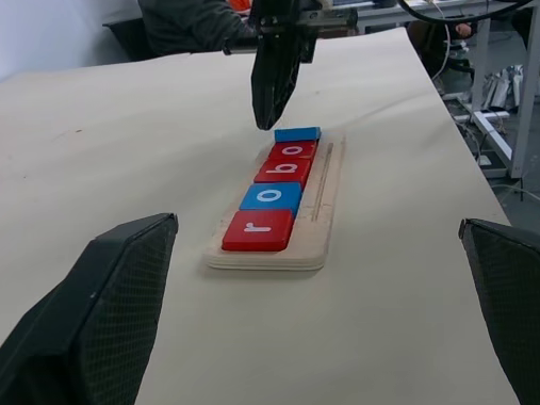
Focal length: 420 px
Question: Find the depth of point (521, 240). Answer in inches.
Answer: 2.9 in or so.

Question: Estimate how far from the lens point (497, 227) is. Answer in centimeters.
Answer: 8.5 cm or so.

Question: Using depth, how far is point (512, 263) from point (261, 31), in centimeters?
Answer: Around 26.7 cm, point to point.

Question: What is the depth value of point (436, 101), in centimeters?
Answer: The depth is 33.2 cm.

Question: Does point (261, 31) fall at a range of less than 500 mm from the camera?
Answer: Yes

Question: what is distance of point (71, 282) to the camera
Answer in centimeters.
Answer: That's 6.5 cm.

